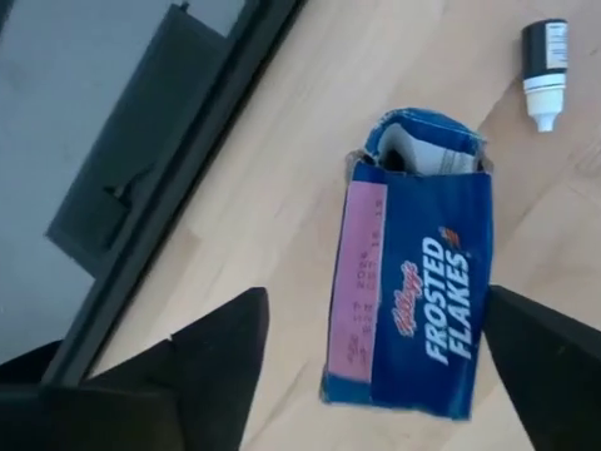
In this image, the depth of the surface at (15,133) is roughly 1.220 m.
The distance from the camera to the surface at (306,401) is 0.234 m.
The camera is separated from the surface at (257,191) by 0.228 m.
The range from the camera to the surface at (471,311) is 0.098 m.
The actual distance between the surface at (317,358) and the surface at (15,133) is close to 1.329 m.
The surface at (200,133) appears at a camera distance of 0.222 m.
